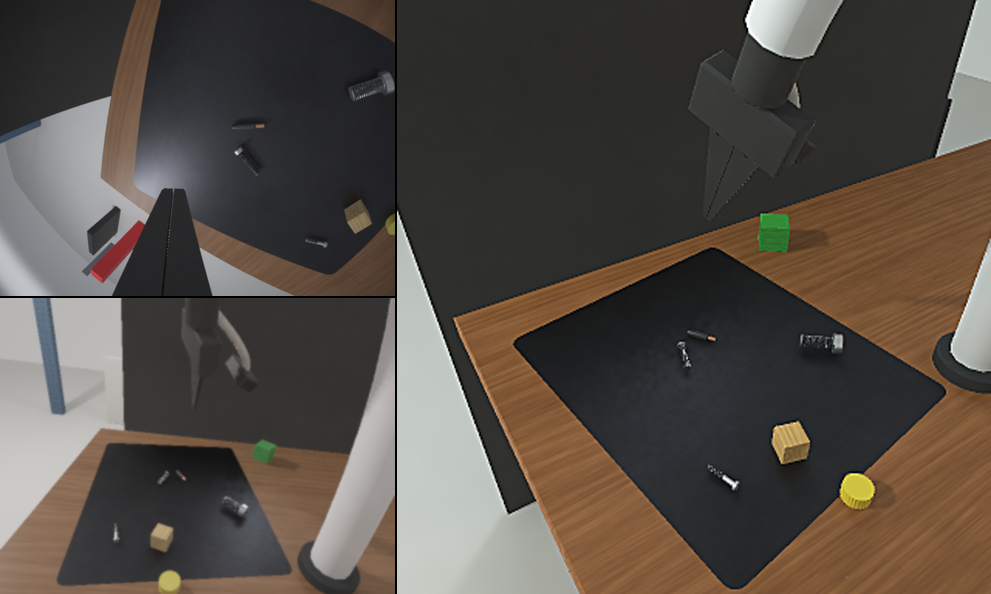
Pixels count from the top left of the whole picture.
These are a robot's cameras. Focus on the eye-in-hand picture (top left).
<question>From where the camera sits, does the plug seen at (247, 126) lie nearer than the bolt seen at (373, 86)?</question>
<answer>no</answer>
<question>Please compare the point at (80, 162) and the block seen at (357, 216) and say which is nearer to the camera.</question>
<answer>the block seen at (357, 216)</answer>
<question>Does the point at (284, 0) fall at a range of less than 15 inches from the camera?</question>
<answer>yes</answer>
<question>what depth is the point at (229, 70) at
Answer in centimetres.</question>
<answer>23.0 centimetres</answer>
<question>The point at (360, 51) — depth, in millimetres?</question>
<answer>159 millimetres</answer>
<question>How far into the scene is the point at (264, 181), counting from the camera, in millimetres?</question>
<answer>267 millimetres</answer>
